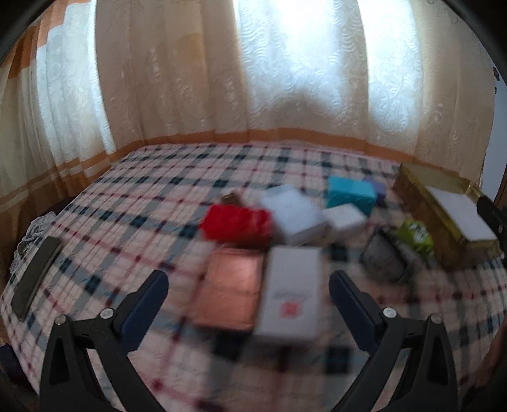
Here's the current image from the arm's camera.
Tell which is farther away: the copper box seen at column 230, row 286 or the red brick seen at column 235, row 222. Format: JSON
Answer: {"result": "red brick"}
Is the white card box seen at column 290, row 296 or the small white block the nearer one? Format: JSON
Answer: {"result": "white card box"}
Longest visible extent of the red brick seen at column 235, row 222? (Unit: inches) Format: JSON
Answer: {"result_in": 2.5}
Before I do anything, I need to know how wide the red brick seen at column 235, row 222 is. (Unit: inches) Format: JSON
Answer: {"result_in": 1.4}
Find which of the frosted white box seen at column 291, row 214 and the dark patterned can lies farther from the camera. Format: JSON
Answer: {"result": "frosted white box"}
How far is the teal brick seen at column 350, row 192 from where the picture was taken? (Unit: inches) Format: JSON
Answer: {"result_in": 8.2}
